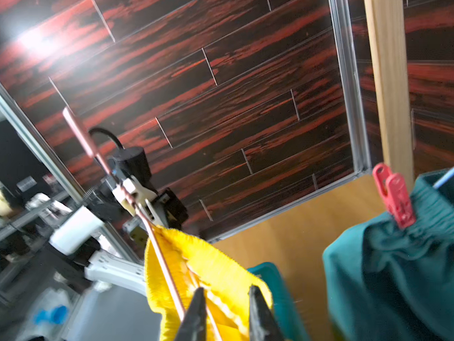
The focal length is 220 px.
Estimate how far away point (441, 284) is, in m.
0.201
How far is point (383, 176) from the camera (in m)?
0.188
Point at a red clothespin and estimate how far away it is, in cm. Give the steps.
Location: (391, 182)
Endpoints: (381, 163), (409, 226)
Apparent span = √((409 − 381)² + (226 − 163)²) = 69 px
Actual span ≈ 5.6 cm
Distance = focal length × actual span / apparent span = 220 × 5.6 / 69 = 17.9 cm
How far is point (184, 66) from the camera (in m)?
0.701
